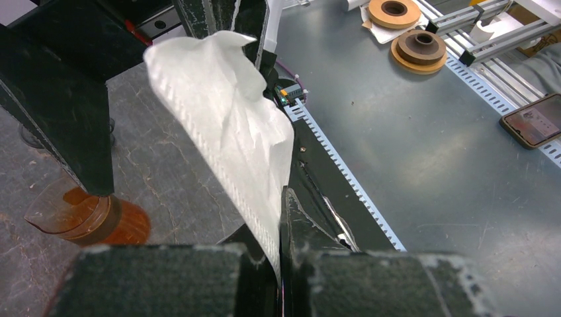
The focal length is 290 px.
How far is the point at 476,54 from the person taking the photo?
2.007ft

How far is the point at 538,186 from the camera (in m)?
0.48

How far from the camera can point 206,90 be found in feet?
0.27

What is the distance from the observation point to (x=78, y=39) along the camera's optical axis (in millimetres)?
149

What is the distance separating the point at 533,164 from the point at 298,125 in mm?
423

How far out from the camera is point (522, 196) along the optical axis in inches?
18.52

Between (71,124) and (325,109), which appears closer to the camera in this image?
(71,124)

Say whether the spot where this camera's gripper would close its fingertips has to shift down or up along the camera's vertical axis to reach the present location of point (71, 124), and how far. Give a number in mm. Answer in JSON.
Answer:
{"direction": "up", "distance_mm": 36}

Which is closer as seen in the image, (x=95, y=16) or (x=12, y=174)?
(x=95, y=16)

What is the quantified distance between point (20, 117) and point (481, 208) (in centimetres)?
55.8

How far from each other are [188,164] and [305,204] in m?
0.21

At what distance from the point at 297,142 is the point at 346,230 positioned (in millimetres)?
172

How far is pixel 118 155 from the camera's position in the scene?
494 millimetres

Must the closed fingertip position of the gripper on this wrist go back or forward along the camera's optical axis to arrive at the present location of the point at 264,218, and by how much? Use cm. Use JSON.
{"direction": "back", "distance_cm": 6.1}

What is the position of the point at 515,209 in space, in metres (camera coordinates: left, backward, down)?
(-0.373, -0.459, 0.081)

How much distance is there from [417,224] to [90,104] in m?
0.44

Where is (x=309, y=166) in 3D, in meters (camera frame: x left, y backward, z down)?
(-0.042, -0.489, 0.012)

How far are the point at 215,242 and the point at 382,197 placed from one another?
271mm

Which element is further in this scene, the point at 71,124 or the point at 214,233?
the point at 214,233

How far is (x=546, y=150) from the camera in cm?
51.7

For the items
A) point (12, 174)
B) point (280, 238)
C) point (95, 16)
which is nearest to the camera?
point (280, 238)

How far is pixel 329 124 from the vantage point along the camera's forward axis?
0.54 meters

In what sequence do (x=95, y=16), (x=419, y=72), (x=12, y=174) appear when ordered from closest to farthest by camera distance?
(x=95, y=16) < (x=12, y=174) < (x=419, y=72)

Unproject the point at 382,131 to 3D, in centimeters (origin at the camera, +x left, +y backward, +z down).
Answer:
(-18.0, -53.0, -5.2)

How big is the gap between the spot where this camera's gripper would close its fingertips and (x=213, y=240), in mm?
314

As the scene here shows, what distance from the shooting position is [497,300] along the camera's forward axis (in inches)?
15.39

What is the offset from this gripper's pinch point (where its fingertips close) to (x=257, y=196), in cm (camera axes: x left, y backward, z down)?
(0.7, 5.7, -0.7)
